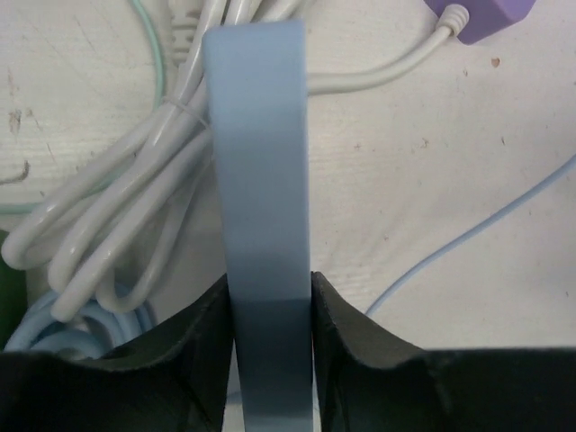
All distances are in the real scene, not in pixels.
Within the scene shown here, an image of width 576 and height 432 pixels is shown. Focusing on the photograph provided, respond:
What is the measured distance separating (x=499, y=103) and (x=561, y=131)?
58mm

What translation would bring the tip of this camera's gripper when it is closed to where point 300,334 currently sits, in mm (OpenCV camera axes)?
(10, 15, -29)

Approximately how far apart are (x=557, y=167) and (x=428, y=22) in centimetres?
13.6

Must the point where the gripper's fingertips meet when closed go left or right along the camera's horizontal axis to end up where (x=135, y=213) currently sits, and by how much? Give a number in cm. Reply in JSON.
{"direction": "left", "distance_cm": 4.5}

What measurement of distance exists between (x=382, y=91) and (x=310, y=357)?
0.139 meters

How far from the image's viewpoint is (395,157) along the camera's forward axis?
19.3cm

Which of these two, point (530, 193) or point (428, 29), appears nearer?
point (428, 29)

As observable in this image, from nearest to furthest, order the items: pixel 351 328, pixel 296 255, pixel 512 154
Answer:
pixel 351 328 → pixel 296 255 → pixel 512 154

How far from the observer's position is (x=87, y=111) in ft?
0.470

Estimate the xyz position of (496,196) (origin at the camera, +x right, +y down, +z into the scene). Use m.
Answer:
(0.128, -0.014, 0.220)

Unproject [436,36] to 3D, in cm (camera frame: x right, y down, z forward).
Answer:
(7.6, -9.7, 18.4)

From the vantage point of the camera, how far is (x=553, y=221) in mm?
240

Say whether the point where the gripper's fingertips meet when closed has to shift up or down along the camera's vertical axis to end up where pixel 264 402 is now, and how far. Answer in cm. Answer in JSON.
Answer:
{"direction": "down", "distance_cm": 4.5}

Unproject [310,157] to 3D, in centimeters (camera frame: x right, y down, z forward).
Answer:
(0.9, -3.1, 17.7)

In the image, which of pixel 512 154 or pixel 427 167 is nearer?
pixel 427 167

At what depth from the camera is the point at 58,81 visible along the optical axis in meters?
0.139

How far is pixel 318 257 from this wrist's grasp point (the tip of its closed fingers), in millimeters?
42

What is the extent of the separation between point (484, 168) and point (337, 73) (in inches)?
4.38

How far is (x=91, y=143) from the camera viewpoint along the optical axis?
0.475ft

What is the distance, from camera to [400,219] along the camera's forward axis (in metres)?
0.198

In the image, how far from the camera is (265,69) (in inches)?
3.54

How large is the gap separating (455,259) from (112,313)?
0.189 metres

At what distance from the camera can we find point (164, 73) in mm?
150

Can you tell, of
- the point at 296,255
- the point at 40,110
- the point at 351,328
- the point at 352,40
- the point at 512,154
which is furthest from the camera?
the point at 512,154

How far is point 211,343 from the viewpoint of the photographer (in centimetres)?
9.9

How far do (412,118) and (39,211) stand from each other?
178 millimetres

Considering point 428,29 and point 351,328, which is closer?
point 351,328
